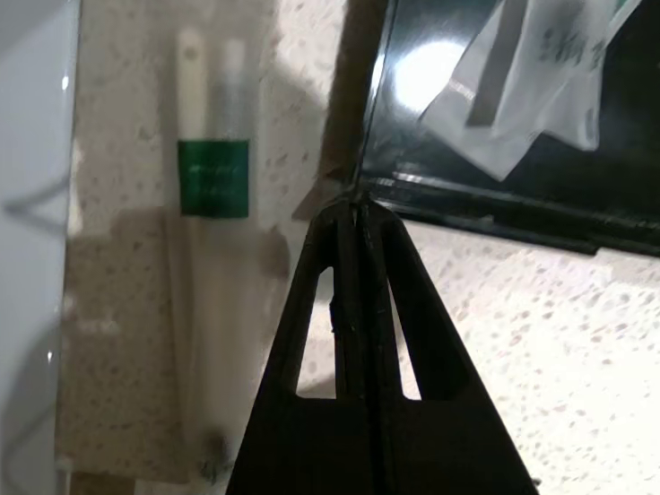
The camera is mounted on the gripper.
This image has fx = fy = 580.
What distance is the spot at pixel 160,119 from the camera at? I'd say 0.216 meters.
Find the distance between the spot at pixel 505,167 and the camera. 0.218 meters, roughly.
Estimate the camera's range to the spot at pixel 509,155. Around 0.216 meters.
